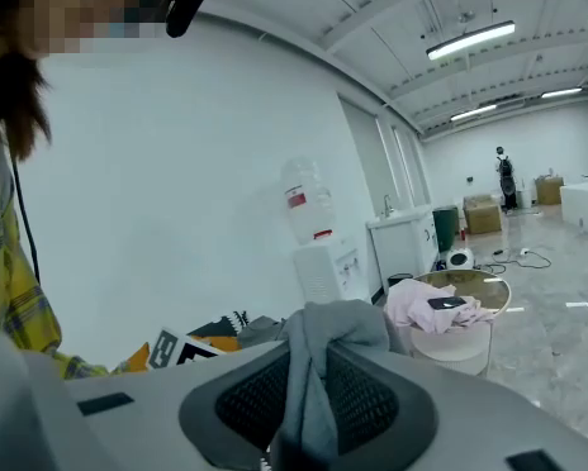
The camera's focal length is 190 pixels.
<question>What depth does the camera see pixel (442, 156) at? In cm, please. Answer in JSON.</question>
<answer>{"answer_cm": 401.3}</answer>
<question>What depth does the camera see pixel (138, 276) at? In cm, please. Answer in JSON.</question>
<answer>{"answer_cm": 67.8}</answer>
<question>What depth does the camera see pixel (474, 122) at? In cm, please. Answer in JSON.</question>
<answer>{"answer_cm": 314.2}</answer>
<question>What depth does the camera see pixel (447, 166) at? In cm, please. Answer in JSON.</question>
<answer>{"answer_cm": 395.6}</answer>
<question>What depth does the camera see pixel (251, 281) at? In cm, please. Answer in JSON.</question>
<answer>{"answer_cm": 98.7}</answer>
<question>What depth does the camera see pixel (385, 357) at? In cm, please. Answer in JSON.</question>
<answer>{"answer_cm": 7.2}</answer>
